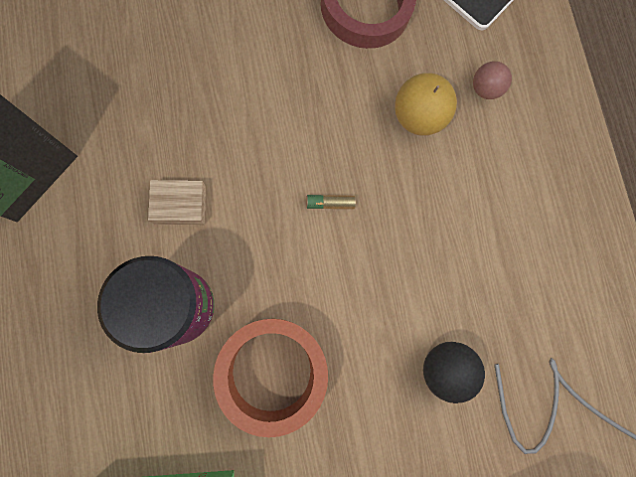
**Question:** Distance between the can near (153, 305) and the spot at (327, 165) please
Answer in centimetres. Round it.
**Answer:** 24

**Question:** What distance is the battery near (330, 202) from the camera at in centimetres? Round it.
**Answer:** 48

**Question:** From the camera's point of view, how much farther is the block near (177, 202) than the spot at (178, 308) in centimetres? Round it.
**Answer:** 10

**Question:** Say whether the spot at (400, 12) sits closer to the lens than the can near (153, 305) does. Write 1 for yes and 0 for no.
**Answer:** 0

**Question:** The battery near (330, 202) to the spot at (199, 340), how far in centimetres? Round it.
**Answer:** 19

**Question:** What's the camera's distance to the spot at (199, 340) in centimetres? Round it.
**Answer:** 46

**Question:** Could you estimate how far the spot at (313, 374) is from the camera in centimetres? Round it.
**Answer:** 42

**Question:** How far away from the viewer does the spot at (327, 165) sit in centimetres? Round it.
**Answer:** 50

